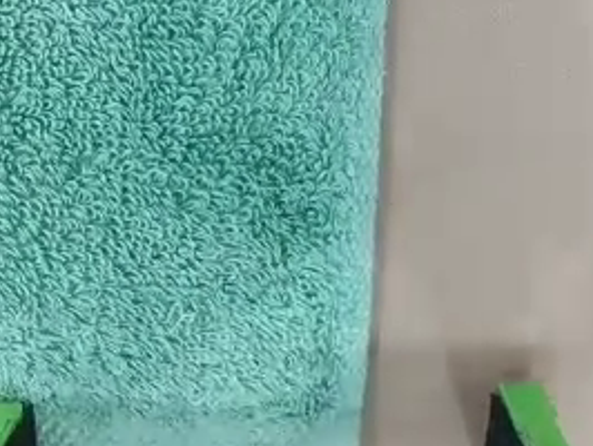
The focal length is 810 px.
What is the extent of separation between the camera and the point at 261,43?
0.12 metres

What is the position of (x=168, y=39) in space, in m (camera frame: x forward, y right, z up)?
(0.117, -0.019, 0.027)

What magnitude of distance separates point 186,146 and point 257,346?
0.122 feet

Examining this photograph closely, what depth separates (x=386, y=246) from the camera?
13.2 cm

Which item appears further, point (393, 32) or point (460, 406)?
point (460, 406)

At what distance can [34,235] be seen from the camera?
0.13m

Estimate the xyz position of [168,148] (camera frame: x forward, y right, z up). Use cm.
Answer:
(12.3, -2.0, 1.1)

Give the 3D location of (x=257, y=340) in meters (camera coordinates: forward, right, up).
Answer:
(0.136, -0.007, -0.020)

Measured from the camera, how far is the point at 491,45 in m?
0.12

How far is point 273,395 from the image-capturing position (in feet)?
0.46

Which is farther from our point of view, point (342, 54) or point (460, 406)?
point (460, 406)

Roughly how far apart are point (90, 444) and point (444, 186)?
3.10 inches

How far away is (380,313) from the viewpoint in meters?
0.14

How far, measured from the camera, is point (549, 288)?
0.14 m

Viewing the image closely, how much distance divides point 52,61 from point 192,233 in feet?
0.12

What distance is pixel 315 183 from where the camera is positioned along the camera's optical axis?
0.416ft

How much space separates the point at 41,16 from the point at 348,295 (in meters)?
0.07

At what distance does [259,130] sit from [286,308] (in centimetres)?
3.1

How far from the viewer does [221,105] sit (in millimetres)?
121

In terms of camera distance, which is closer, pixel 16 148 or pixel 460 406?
pixel 16 148

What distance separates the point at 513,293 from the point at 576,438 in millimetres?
37
